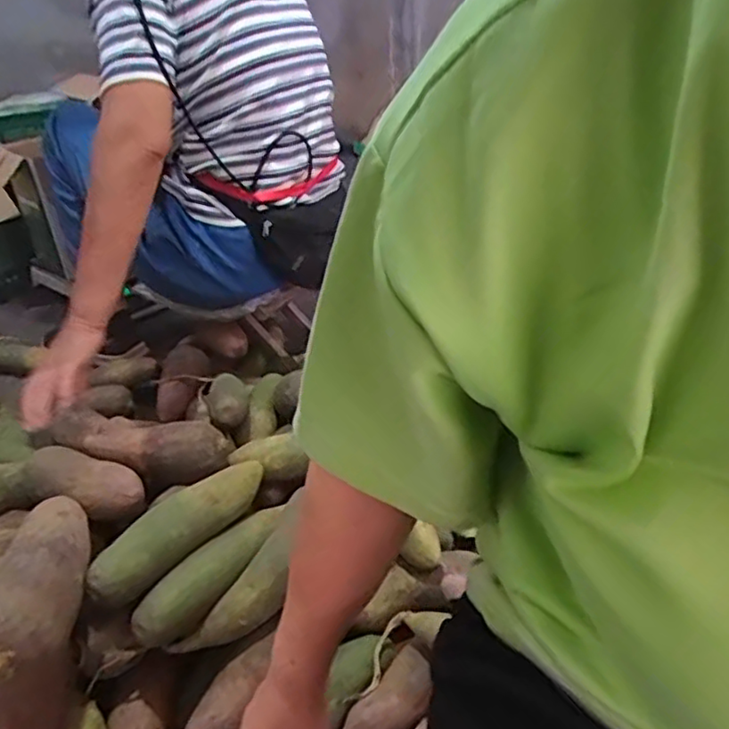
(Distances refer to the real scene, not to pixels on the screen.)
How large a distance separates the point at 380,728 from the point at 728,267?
590 mm

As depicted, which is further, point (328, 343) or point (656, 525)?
point (328, 343)

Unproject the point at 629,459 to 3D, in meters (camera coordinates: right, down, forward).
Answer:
(0.083, 0.030, 0.198)

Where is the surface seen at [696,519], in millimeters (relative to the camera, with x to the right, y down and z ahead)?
(98, 46, 188)

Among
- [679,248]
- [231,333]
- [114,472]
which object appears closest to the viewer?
[679,248]

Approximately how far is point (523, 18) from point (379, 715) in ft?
2.020

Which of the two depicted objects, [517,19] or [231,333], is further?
[231,333]

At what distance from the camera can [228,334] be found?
3.632ft

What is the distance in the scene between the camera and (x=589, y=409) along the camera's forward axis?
209 millimetres

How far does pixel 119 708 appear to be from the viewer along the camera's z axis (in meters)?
0.597

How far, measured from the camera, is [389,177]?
8.31 inches

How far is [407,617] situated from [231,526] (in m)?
0.209

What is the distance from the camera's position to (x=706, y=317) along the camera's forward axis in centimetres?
16.8

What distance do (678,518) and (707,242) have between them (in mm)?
84

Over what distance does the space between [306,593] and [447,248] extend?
0.302 m

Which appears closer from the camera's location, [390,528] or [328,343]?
[328,343]

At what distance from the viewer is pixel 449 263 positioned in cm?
19.7

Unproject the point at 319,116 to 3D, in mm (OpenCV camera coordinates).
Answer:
(-72, -396, 1014)

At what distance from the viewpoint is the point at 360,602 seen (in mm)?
433

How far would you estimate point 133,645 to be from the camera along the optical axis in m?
0.606

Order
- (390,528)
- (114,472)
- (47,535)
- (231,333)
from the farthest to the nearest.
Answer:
(231,333) > (114,472) > (47,535) > (390,528)

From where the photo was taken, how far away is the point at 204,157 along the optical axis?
0.917 metres

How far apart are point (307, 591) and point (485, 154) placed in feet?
1.072
